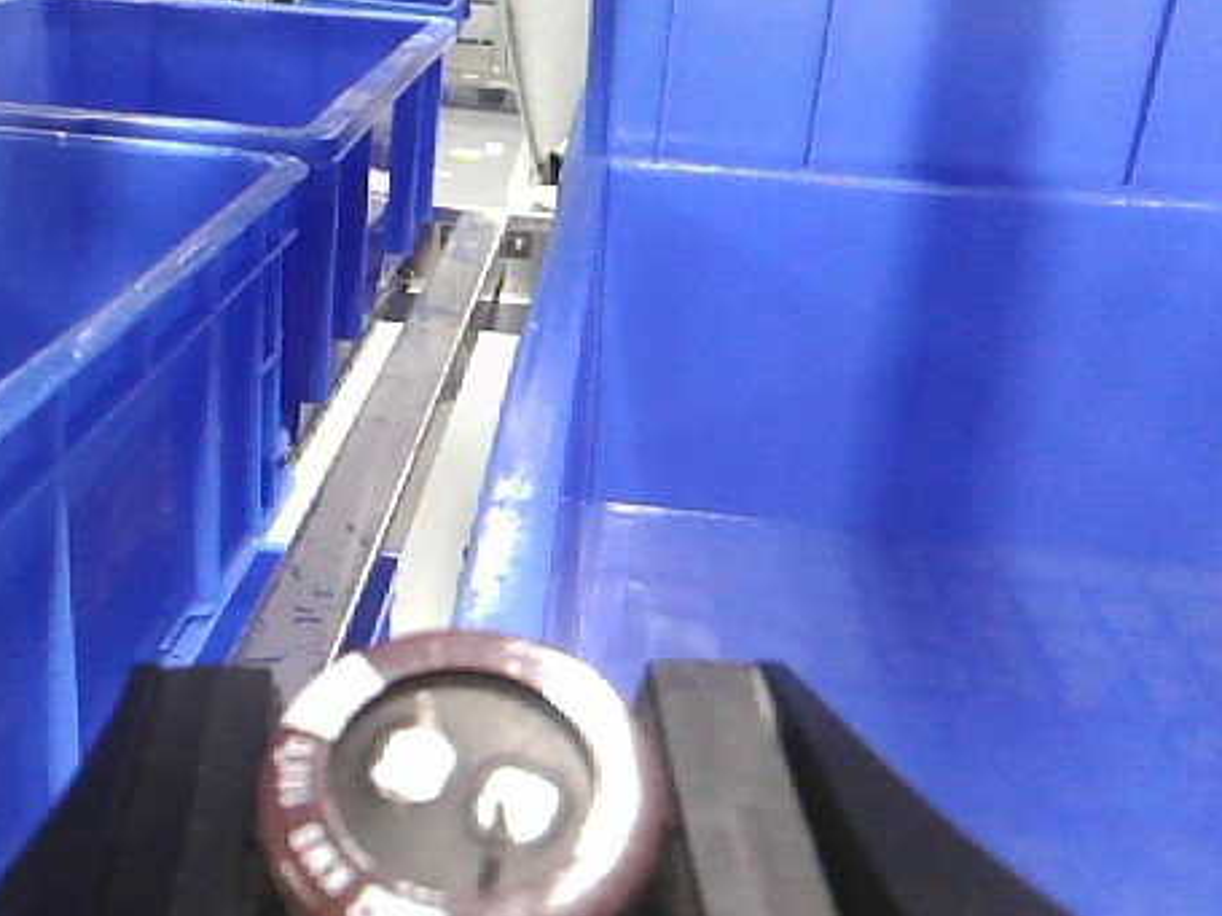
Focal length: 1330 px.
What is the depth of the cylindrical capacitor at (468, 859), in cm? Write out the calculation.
Real size: about 2.5 cm
Opposite edges: (267, 859), (653, 859)
Apparent size = 653 - 267 = 386 px
Depth = focal length * real size / apparent size = 1330 * 2.5 / 386 = 8.6 cm
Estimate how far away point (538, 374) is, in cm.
34.4
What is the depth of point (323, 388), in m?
0.688
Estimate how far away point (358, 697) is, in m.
0.099
